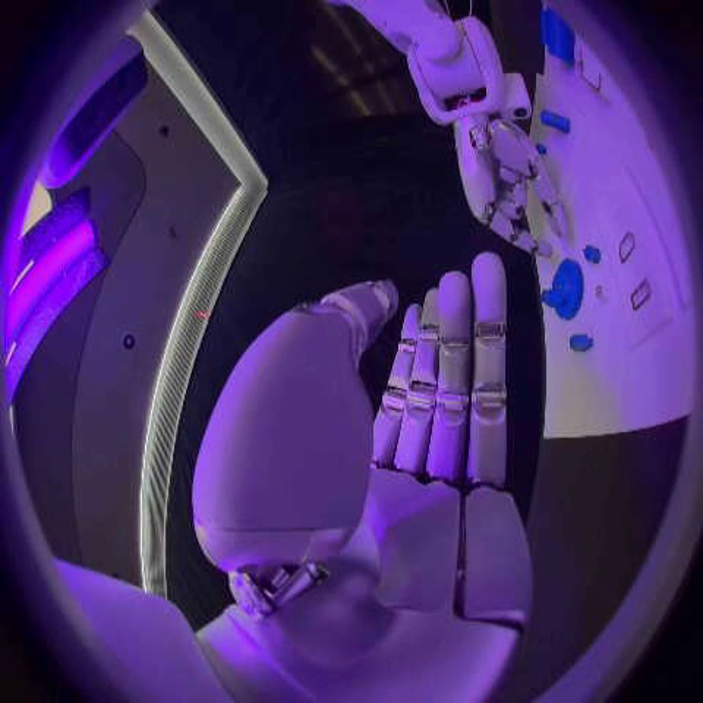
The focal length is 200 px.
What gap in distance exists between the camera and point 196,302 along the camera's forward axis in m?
1.064

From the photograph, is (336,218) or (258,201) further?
(258,201)

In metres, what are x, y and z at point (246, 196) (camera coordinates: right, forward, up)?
(-0.934, 1.374, 1.068)

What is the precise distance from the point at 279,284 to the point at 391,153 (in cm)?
102.8

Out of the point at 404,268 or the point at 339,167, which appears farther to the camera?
the point at 339,167

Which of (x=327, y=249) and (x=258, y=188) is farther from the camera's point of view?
(x=258, y=188)

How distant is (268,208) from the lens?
1373 millimetres

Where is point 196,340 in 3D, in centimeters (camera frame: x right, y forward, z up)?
(-103.1, 106.2, 6.1)

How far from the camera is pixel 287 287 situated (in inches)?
39.78

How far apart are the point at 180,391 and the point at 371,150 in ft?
6.020

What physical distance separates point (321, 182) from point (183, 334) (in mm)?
1248

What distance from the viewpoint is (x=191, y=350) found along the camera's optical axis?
3.371 ft

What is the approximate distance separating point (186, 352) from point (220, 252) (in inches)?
24.55

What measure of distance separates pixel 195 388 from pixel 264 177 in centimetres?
158.6

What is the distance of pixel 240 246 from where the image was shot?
1.328m

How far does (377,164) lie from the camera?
109.7 centimetres

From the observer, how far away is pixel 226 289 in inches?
47.23

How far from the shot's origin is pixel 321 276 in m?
0.962

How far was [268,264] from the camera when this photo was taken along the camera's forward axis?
112.5 cm

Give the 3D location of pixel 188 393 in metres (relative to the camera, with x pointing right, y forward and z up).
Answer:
(-1.087, 1.021, -0.213)

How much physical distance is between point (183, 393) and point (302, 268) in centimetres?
97.4
